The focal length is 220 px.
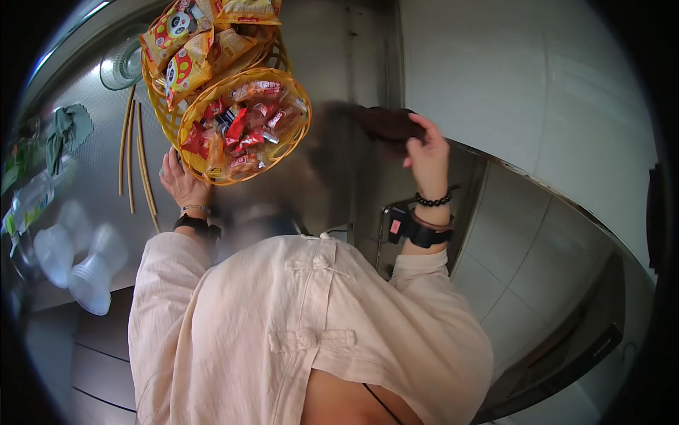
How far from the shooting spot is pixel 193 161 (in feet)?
0.824

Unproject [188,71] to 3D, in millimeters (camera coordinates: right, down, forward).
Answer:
(-171, -176, 166)

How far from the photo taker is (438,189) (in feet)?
0.920

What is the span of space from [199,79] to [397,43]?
399mm

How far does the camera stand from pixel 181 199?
342 mm

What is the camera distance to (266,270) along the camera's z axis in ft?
0.730

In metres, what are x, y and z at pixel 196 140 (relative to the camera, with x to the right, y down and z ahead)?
(-0.181, -0.106, 0.232)

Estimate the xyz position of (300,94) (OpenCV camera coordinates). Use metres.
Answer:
(-0.045, -0.175, 0.263)

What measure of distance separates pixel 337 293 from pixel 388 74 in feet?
1.559

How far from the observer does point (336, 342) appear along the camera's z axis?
0.539 feet

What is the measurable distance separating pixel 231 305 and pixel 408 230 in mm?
283

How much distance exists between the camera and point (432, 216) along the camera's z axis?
0.297m

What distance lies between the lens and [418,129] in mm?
291

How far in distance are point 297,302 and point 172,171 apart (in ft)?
1.062

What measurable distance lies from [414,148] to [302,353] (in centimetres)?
28.9

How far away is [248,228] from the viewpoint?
557 millimetres

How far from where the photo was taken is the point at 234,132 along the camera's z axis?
24.6 centimetres

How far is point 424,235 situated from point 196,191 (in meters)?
0.405
